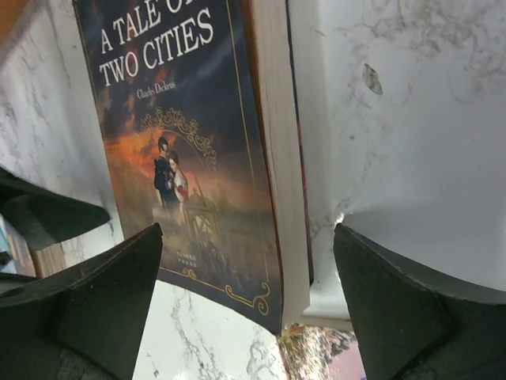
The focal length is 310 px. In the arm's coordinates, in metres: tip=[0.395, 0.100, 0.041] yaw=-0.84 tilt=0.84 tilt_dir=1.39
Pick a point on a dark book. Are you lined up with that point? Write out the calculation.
Dark book: at (202, 152)
Spot straight below the gripper: (247, 233)
Offset right in the picture ≈ -0.027 m
Offset up in the picture ≈ 0.037 m
Picture right, in the arm's axes = (cos(yaw), sin(yaw)) = (cos(-0.84), sin(-0.84)) = (0.667, -0.745)
Picture up, in the arm's axes = (-sin(yaw), cos(yaw)) = (0.745, 0.667)
Move = offset right * picture right + offset up * picture up = -0.027 * (0.667, -0.745) + 0.037 * (0.745, 0.667) = (0.010, 0.045) m
Goal = tip + move = (0.395, 0.100) + (0.010, 0.045) = (0.405, 0.145) m
Length of the move = sqrt(0.010^2 + 0.045^2) = 0.046 m
Lined up (within 0.02 m)? 0.046 >= 0.02, so no
